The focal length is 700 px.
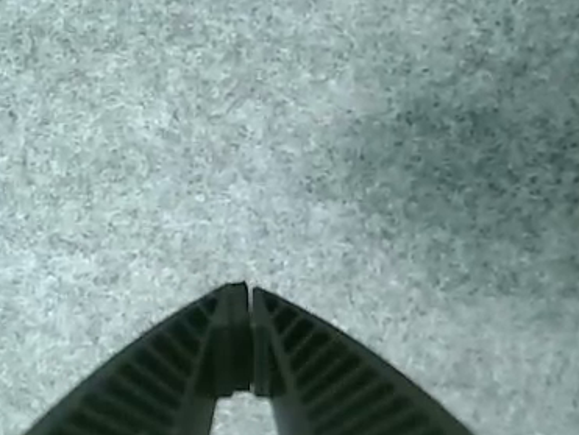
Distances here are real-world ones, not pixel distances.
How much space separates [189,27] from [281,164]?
0.041 meters

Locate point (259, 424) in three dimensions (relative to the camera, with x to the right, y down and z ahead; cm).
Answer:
(-0.8, 5.5, 18.9)

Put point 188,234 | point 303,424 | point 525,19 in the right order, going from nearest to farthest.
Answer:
point 303,424 → point 525,19 → point 188,234

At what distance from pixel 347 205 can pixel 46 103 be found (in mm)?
82

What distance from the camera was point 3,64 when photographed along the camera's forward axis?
18.1cm

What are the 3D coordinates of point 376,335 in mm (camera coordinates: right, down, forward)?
(22, 30, 180)

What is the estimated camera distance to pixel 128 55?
0.176m

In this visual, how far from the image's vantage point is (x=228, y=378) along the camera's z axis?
12.0 cm

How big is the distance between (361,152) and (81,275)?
8.1 cm

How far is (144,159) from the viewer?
0.180 m

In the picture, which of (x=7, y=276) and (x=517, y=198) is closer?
(x=517, y=198)

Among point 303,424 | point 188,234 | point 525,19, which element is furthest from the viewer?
point 188,234

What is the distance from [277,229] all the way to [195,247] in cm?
2.2

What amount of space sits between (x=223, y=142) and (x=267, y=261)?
0.105ft

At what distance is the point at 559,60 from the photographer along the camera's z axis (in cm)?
16.1

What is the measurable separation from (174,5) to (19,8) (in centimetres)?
4.1

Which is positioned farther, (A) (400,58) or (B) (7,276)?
(B) (7,276)

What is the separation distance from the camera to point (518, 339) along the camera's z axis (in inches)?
6.86

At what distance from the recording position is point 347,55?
6.60 inches

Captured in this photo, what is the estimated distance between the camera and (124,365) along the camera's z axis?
0.107m

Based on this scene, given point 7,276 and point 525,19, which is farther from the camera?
point 7,276

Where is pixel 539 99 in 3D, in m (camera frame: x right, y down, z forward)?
(0.058, -0.028, 0.163)

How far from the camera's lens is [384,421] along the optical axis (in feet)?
0.312
